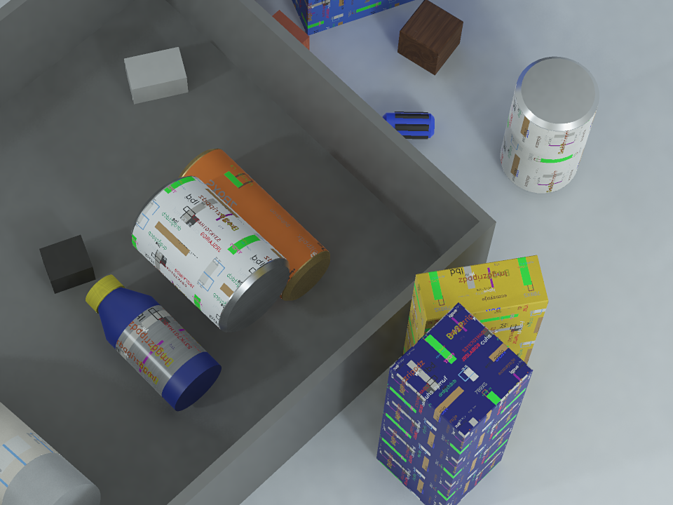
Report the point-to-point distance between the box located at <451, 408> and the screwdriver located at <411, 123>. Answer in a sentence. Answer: Measured in 3D, the distance from the box located at <451, 408> to the screwdriver located at <411, 123> is 0.4 m.
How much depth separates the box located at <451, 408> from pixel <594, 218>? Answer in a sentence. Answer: The range offset of pixel <594, 218> beyond the box located at <451, 408> is 0.3 m.
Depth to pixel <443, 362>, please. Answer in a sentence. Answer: Relative to the camera, pixel <443, 362> sits at a depth of 1.3 m.
